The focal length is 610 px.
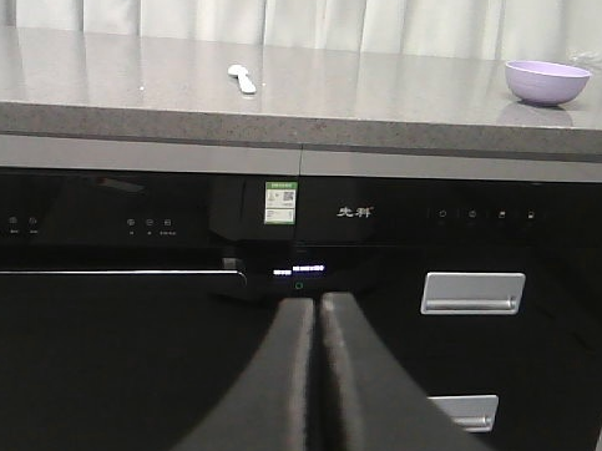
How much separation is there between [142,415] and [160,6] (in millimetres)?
836

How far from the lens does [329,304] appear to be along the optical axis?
0.373ft

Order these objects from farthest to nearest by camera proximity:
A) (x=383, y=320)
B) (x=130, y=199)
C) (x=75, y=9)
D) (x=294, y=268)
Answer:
1. (x=75, y=9)
2. (x=383, y=320)
3. (x=294, y=268)
4. (x=130, y=199)

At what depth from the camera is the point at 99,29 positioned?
1319 mm

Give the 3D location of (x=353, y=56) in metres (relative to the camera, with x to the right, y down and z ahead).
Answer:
(0.114, -0.366, 1.314)

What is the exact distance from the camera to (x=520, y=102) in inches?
38.68

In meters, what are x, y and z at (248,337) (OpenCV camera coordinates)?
(-0.079, 0.169, 0.954)

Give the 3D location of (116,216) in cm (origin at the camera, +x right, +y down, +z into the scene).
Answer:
(-25.0, -1.3, 84.6)

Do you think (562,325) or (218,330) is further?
(562,325)

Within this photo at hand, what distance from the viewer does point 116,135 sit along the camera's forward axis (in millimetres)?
791

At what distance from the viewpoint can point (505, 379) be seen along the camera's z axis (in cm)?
105.7

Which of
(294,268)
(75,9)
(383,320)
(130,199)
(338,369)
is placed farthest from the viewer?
(75,9)

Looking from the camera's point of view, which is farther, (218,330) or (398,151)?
(218,330)

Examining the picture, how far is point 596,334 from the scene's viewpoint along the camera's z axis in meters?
1.040

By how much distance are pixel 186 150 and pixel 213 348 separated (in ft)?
1.039

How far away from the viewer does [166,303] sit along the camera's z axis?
909 mm

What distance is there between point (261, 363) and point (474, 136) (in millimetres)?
805

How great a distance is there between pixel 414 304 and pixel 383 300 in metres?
0.051

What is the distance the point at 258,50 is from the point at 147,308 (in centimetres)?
62.8

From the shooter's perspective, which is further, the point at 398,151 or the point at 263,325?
the point at 263,325

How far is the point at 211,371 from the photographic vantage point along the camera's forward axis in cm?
97.1

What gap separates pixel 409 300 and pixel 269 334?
889 mm

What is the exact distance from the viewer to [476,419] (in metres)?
1.085
